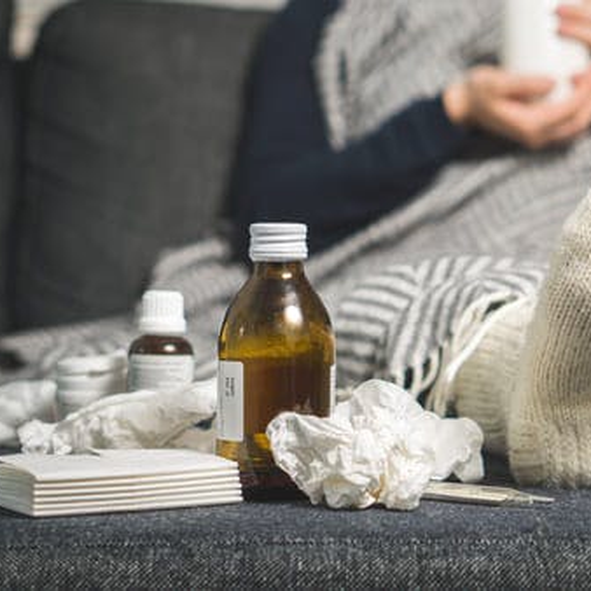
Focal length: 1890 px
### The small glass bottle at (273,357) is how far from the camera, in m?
1.006

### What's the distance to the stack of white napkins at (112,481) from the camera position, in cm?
95.5

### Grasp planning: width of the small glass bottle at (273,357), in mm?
60

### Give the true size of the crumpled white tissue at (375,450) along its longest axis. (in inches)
4.3

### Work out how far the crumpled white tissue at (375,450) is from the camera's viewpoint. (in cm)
98.2

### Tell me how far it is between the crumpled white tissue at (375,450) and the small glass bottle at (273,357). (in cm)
7.6

